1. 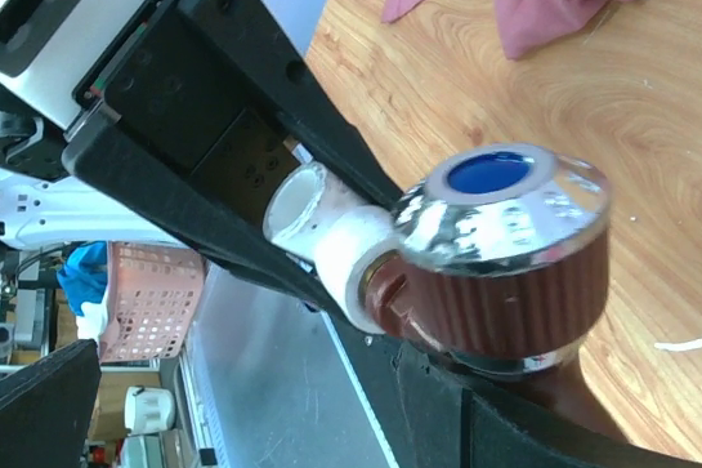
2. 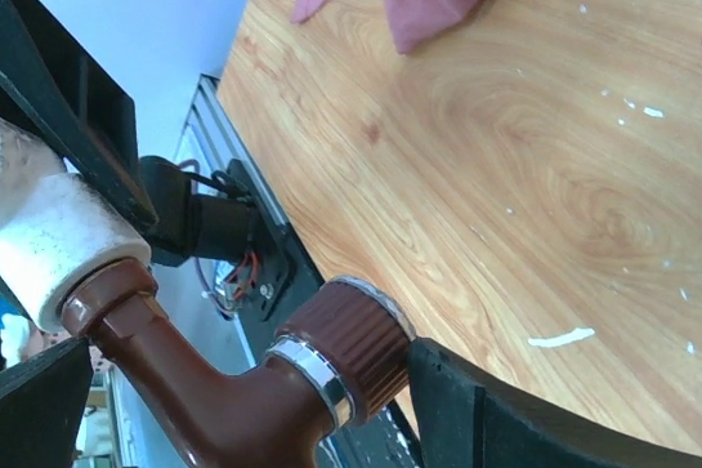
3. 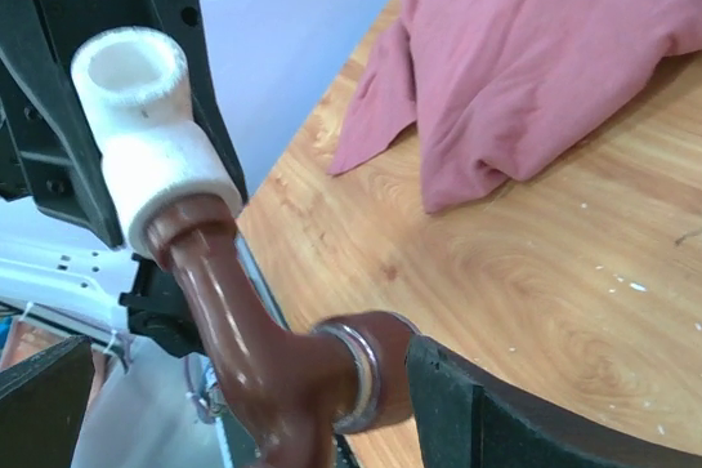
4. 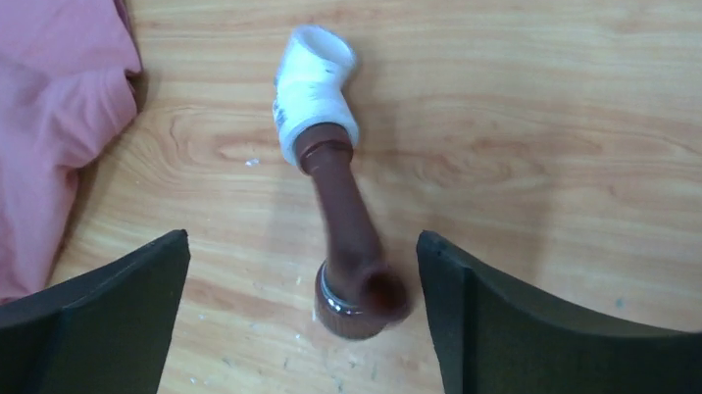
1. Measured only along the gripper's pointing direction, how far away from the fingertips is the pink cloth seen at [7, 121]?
around 0.142 m
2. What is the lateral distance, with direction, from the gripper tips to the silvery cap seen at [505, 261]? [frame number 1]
0.044 m right
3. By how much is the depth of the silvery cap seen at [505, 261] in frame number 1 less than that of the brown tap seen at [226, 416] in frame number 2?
0.051 m
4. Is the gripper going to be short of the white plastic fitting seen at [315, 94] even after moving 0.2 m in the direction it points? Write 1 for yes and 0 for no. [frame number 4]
0
